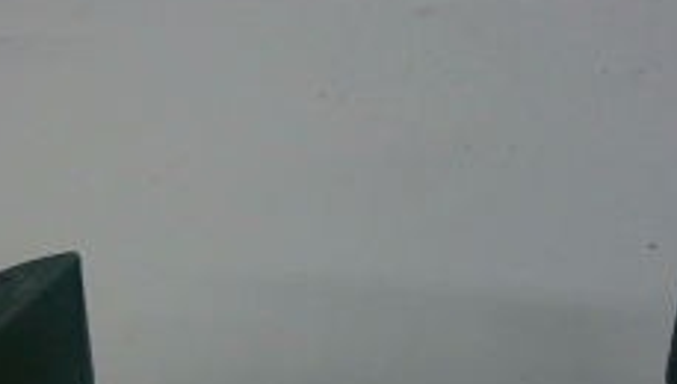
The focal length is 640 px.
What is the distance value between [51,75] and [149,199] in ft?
0.284

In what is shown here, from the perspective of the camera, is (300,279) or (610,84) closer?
(300,279)

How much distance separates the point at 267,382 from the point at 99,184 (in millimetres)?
95

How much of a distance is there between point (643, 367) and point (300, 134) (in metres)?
0.120

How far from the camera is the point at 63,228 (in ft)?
0.653

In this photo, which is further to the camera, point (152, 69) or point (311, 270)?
point (152, 69)

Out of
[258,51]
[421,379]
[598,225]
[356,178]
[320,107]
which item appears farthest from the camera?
[258,51]

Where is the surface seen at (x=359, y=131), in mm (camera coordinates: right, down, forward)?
(6, -19, 208)

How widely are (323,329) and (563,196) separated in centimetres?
7.6

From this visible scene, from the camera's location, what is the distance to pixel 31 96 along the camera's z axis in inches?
9.65

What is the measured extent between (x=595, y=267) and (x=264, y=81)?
12.7 cm

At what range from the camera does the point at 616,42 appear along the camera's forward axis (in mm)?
218

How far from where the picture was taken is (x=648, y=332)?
152 mm

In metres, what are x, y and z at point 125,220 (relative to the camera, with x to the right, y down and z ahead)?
(-0.066, 0.009, 0.198)

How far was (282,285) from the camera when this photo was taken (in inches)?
6.88

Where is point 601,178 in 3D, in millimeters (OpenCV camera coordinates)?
(74, -3, 183)

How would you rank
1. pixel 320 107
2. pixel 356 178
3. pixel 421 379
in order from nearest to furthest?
pixel 421 379
pixel 356 178
pixel 320 107

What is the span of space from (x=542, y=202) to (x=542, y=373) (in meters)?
0.051

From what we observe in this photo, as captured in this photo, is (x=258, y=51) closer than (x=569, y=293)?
No

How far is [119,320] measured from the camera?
0.175m

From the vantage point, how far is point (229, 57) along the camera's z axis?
0.794ft

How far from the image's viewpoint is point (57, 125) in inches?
9.12

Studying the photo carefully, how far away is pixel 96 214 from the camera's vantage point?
201mm
